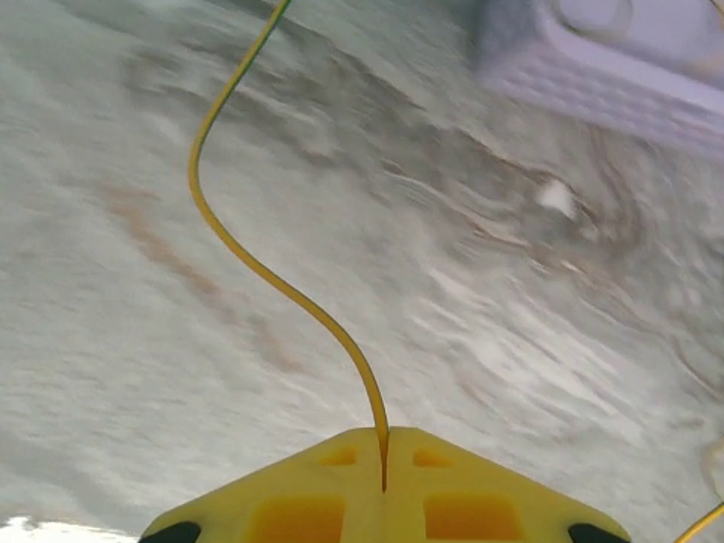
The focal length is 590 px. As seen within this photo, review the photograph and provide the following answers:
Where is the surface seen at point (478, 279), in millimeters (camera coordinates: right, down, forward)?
(60, 4, 300)

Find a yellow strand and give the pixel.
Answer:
(218,224)

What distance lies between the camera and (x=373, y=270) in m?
0.286

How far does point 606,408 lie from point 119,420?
0.797 feet

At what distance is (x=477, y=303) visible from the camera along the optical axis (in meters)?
0.300

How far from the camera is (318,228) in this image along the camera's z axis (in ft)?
0.921

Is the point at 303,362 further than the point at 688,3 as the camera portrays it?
No

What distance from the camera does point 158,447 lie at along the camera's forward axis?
0.259 metres

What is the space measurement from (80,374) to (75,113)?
0.113m

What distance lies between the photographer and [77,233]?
0.254 m

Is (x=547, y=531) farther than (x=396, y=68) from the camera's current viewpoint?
No

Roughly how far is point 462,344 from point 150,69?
0.197 m

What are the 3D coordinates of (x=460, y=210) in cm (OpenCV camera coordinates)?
(5.1, -3.1, 29.9)

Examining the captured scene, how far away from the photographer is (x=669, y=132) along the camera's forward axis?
30.8 centimetres

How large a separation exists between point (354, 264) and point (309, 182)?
0.147 feet

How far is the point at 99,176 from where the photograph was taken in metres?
0.257

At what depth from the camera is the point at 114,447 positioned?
0.834 feet
